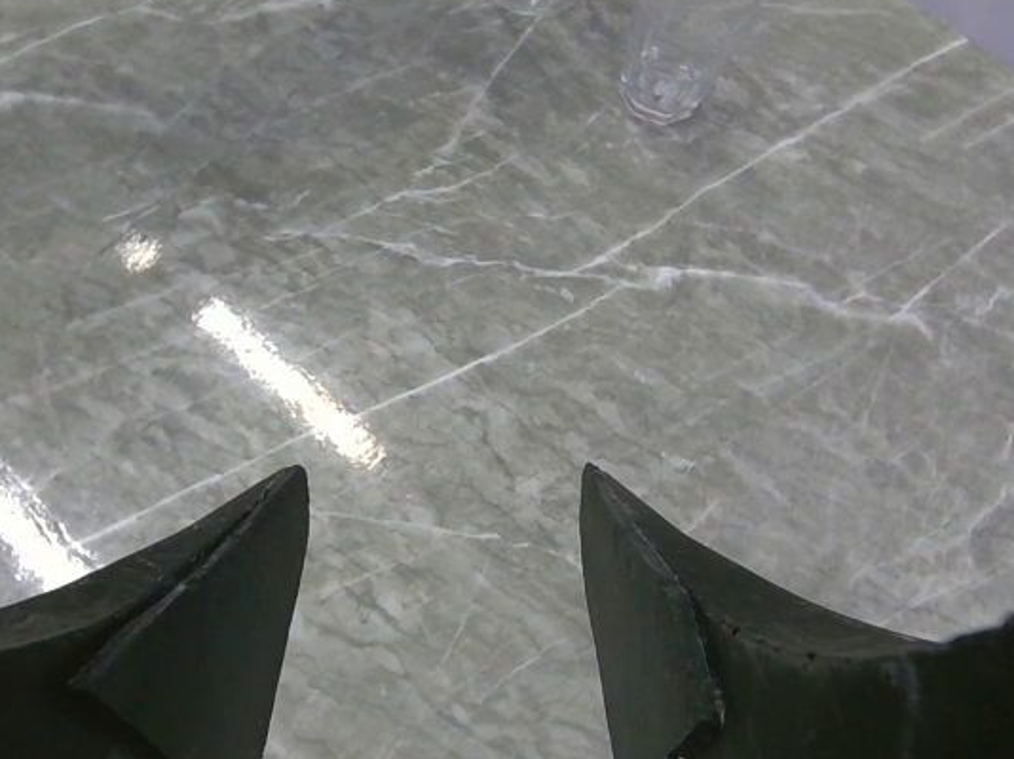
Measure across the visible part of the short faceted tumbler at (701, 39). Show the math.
Real size ≈ 6.8 cm
Opposite edges: (632, 26), (740, 47)
Apparent size = √((740 - 632)² + (47 - 26)²) = 110 px
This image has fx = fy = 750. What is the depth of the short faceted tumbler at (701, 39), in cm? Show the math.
Depth = focal length · real size / apparent size = 750 · 6.8 / 110 = 46.4 cm
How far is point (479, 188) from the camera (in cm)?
41.8
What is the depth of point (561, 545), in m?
0.361
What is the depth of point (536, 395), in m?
0.383
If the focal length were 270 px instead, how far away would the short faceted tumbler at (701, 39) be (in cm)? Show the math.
Depth = focal length · real size / apparent size = 270 · 6.8 / 110 = 16.7 cm
